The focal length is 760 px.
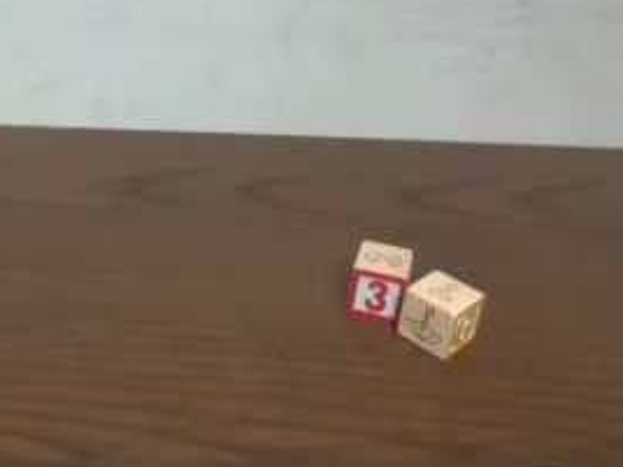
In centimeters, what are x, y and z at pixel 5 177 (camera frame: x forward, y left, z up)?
(51.3, 21.5, 3.9)

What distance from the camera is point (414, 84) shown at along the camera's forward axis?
0.615m

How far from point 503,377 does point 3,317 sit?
25.9 centimetres

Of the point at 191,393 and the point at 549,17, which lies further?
the point at 549,17

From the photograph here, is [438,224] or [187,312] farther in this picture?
[438,224]

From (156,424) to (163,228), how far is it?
0.562 ft

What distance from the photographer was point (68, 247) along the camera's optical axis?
44.6cm

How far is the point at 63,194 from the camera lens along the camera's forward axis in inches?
19.78

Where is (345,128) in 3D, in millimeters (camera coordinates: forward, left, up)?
(628, -26, 86)

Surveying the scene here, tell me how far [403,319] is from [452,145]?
271mm

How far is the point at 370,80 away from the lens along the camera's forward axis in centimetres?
60.9

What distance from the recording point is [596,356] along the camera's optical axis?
0.415 metres

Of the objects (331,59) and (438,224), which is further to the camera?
(331,59)

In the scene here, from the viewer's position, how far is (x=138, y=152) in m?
0.571

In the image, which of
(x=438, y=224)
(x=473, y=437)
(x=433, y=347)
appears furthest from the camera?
(x=438, y=224)

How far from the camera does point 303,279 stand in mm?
445

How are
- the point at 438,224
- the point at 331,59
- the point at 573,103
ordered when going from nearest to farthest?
the point at 438,224, the point at 331,59, the point at 573,103

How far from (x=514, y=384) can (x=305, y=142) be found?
29.3 cm

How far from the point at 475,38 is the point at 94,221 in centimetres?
32.8

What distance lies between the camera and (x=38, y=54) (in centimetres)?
56.3

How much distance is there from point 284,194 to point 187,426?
0.234 meters

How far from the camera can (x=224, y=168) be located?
56.2 cm

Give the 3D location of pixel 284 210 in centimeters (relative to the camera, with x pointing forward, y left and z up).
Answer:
(51.5, 2.0, 1.6)
